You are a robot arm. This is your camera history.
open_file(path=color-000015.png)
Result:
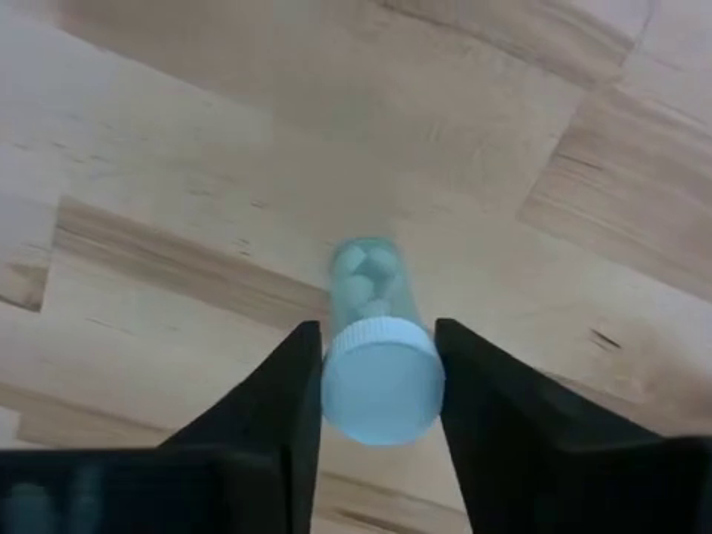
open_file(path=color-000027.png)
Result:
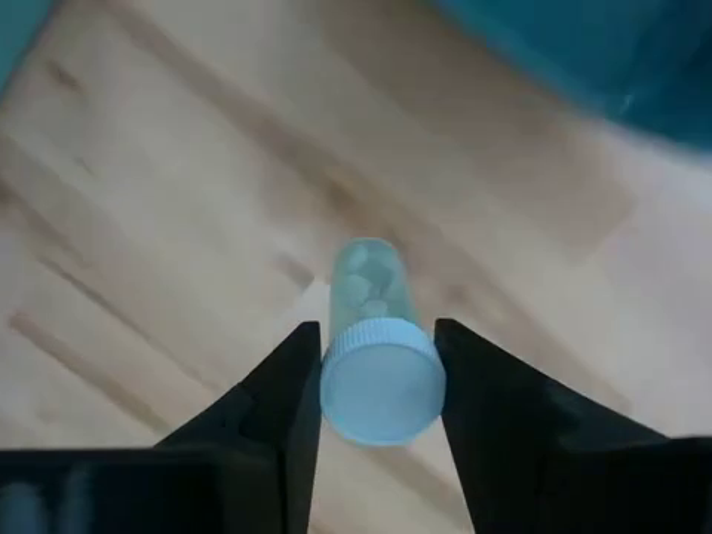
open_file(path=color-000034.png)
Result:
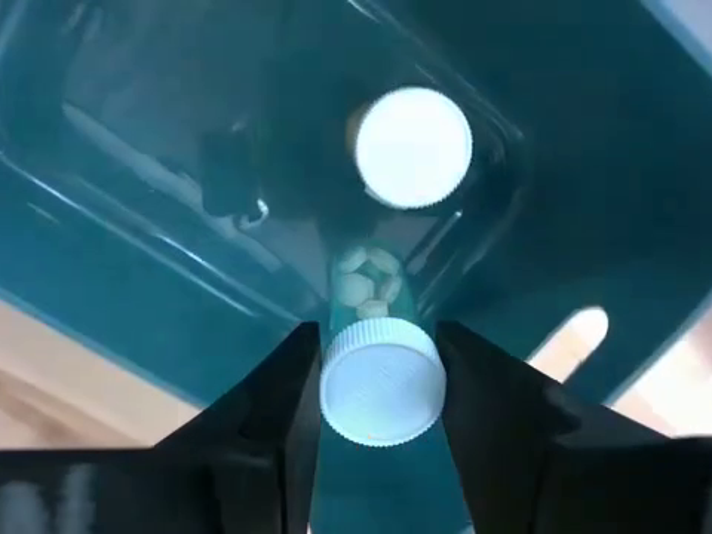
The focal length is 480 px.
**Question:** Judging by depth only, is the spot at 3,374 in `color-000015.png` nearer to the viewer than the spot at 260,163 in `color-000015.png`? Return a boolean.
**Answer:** false

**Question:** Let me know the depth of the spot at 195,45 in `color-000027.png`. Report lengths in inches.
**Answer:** 8.6 inches

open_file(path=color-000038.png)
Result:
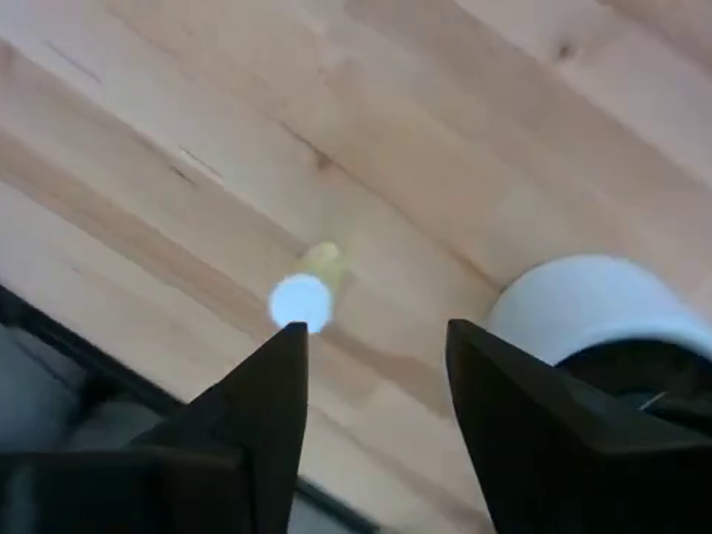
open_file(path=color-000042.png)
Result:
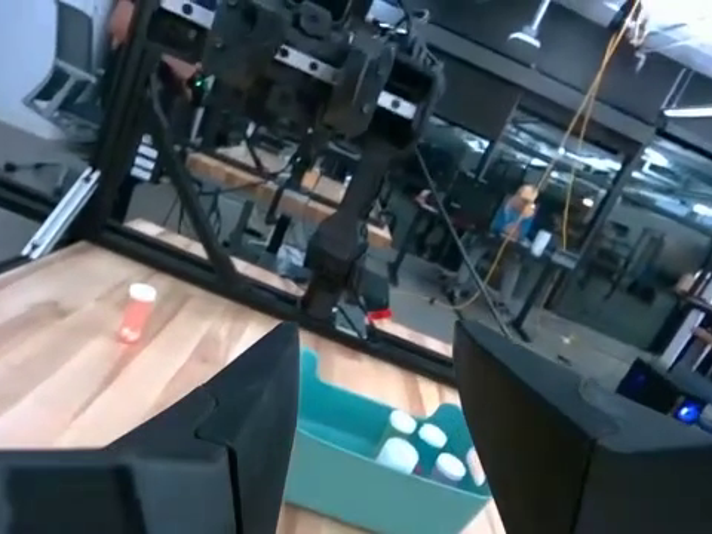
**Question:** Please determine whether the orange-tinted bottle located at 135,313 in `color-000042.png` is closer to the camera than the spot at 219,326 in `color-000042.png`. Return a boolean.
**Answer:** true

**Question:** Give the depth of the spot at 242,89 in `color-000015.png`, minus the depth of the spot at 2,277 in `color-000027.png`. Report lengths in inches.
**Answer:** -4.7 inches

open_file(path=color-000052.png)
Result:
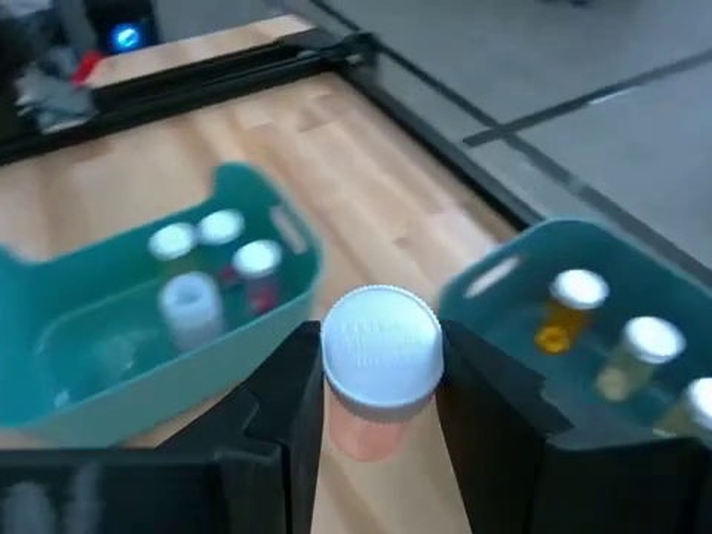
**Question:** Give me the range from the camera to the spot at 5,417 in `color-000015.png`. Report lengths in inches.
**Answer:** 6.8 inches

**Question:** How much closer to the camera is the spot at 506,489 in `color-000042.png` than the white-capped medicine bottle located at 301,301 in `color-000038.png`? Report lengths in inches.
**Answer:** 4.4 inches

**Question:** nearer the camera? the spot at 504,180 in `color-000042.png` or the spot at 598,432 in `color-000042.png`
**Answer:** the spot at 598,432 in `color-000042.png`

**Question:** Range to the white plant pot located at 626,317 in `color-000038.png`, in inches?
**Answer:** 6.8 inches

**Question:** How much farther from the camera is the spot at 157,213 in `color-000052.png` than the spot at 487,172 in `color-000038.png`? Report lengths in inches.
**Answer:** 7.6 inches

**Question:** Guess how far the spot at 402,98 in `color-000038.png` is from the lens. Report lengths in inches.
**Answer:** 8.8 inches

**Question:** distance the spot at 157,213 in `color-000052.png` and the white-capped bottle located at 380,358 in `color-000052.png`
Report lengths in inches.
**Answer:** 15.1 inches

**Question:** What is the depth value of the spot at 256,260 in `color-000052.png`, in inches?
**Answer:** 12.1 inches

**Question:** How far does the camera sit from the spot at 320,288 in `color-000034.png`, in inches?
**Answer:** 7.1 inches

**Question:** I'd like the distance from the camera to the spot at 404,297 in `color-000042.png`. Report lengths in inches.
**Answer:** 151.9 inches

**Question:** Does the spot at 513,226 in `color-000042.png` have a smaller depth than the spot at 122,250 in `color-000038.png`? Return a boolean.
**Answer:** false

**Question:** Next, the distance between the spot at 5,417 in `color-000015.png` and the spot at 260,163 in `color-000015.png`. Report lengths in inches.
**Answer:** 5.4 inches

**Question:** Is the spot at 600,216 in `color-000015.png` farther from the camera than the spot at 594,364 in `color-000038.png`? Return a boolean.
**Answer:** false

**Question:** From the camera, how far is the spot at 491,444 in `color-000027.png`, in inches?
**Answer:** 3.2 inches

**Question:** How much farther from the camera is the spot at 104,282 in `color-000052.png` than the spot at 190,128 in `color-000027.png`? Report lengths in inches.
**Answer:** 4.8 inches

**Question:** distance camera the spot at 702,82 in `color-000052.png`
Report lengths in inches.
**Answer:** 84.6 inches

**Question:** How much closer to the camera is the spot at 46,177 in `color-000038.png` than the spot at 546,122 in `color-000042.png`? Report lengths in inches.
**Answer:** 155.4 inches

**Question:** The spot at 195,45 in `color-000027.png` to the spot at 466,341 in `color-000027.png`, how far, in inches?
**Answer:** 7.6 inches

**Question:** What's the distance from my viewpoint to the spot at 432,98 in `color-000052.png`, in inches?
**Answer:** 81.2 inches

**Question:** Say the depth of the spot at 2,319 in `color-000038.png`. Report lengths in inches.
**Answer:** 11.6 inches

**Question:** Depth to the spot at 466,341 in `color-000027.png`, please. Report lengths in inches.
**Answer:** 3.8 inches

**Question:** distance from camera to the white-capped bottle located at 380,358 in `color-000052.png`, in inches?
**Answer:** 3.7 inches

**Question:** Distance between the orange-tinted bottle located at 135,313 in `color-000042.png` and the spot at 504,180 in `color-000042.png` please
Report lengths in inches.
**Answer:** 166.9 inches

